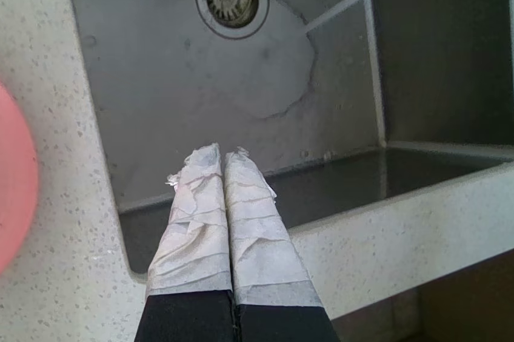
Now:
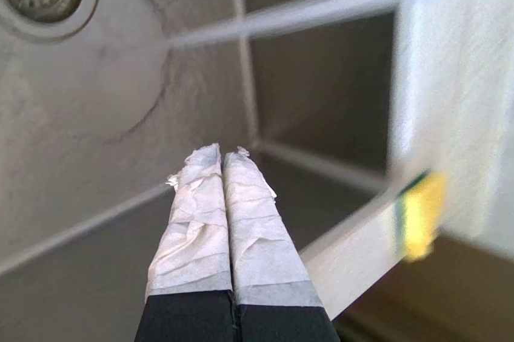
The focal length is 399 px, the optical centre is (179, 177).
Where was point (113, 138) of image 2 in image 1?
[266, 116]
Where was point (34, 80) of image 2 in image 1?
[218, 64]
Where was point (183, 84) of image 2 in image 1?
[323, 84]
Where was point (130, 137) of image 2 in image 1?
[279, 118]
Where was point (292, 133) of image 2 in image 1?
[419, 127]
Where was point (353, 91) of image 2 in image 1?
[476, 75]
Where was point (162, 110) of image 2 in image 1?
[305, 102]
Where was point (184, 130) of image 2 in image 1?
[322, 121]
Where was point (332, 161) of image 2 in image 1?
[459, 144]
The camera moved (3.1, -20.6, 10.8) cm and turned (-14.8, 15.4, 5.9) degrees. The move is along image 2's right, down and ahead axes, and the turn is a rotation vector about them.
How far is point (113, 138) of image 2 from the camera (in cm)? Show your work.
Same point in image 1: (266, 116)
Lens distortion: small
Corrected for the turn = (266, 116) rotated by (14.8, -15.4, -5.9) degrees = (147, 2)
Parallax in y = 2 - 138 = -136 px
Pixels from centre = 2 - 177 = -175 px
Depth = (focal length * move down - pixels from centre * move ahead) / parallax = (399 * (-20.6) - (-175) * 10.8) / (-136) = (-8219.4 - (-1890)) / (-136) = -6329.4 / (-136) = 46.5 cm
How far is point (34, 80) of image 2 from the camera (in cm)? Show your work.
Same point in image 1: (218, 64)
Lens distortion: small
Corrected for the turn = (218, 64) rotated by (14.8, -15.4, -5.9) degrees = (88, -60)
Parallax in y = -60 - 80 = -140 px
Pixels from centre = -60 - 177 = -237 px
Depth = (focal length * move down - pixels from centre * move ahead) / parallax = (399 * (-20.6) - (-237) * 10.8) / (-140) = (-8219.4 - (-2559.6)) / (-140) = -5659.8 / (-140) = 40.4 cm
